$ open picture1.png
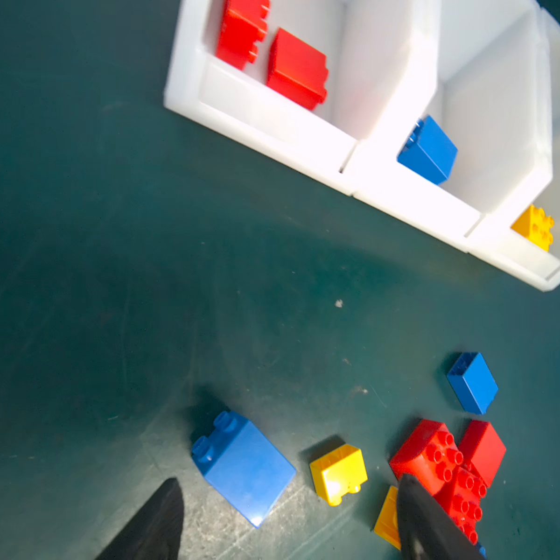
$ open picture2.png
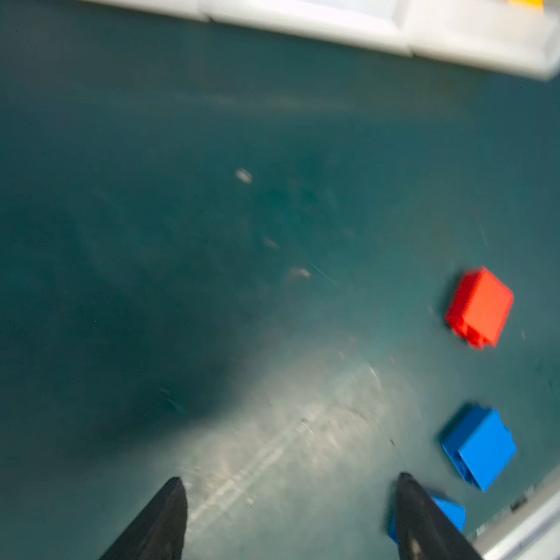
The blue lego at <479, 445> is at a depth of 20 centimetres.
